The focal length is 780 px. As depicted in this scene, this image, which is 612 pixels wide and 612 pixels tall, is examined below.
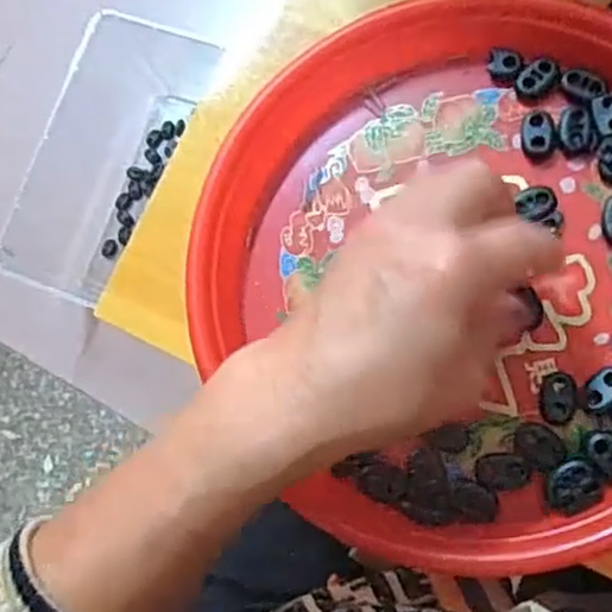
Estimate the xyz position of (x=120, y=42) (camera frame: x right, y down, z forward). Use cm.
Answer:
(-20.5, -29.3, 86.7)

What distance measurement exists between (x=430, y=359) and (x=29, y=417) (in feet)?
2.618

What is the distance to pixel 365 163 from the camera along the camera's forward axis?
361 millimetres

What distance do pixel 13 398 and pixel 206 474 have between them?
774mm

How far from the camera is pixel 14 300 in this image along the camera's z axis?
3.182 ft

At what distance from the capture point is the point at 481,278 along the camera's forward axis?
252 mm

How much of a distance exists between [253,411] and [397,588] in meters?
0.149

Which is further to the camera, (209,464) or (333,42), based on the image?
(333,42)

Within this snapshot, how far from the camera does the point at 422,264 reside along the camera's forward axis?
0.249 metres

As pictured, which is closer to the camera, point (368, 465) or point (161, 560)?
point (161, 560)

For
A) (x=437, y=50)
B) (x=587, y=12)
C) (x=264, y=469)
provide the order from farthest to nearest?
(x=437, y=50), (x=587, y=12), (x=264, y=469)

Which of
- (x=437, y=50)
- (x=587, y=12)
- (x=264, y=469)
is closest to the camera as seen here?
(x=264, y=469)

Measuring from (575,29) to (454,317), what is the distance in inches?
6.25

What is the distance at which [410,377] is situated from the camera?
0.836 ft

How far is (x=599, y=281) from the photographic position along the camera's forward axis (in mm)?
327

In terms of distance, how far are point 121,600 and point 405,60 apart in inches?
10.09

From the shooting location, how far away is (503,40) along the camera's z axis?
347 millimetres

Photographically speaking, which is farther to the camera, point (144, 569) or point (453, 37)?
point (453, 37)

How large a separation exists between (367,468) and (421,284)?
0.117m

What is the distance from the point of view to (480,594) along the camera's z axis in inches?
13.81

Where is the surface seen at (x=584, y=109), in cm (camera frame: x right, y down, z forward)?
(12.0, -8.5, 33.4)

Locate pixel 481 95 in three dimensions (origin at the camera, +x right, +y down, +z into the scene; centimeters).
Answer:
(8.0, -9.6, 35.2)

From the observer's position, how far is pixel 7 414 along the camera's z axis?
956 mm
